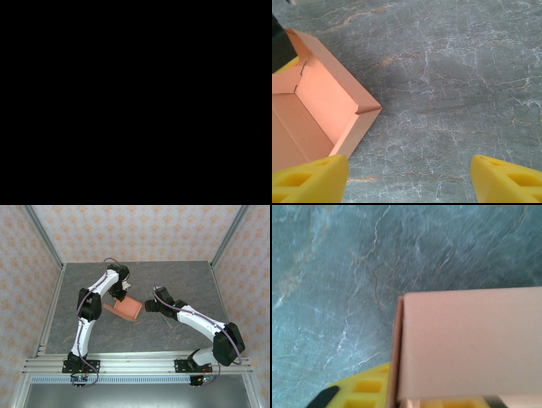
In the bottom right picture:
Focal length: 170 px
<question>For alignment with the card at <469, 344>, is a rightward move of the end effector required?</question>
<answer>Yes.</answer>
